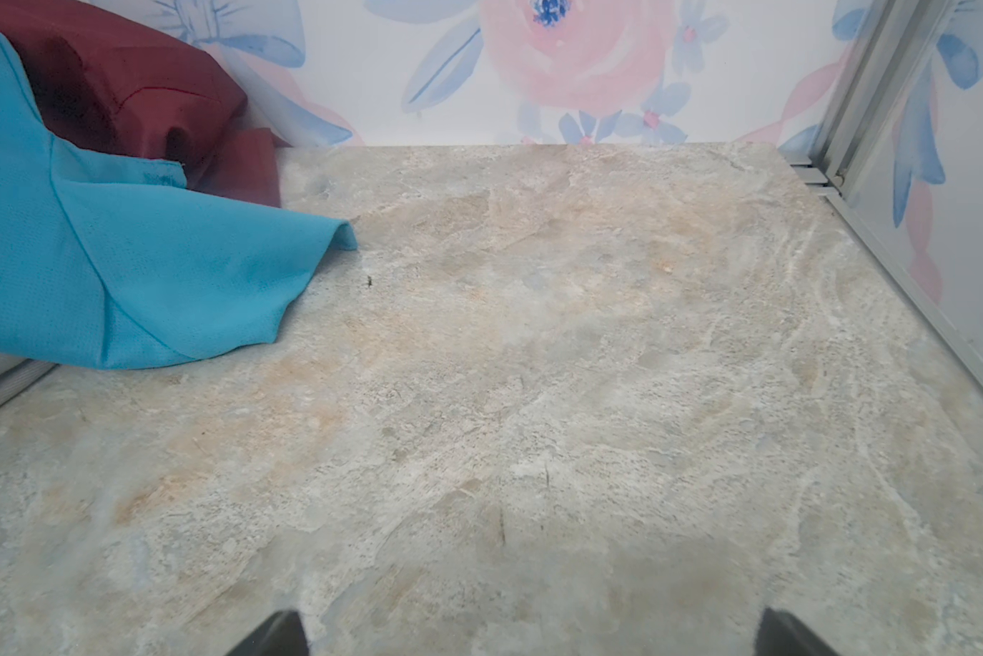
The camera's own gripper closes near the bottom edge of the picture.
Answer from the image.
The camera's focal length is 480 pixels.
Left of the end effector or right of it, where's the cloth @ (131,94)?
Left
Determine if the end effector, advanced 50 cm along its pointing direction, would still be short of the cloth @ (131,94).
No
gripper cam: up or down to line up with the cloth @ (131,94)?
Up
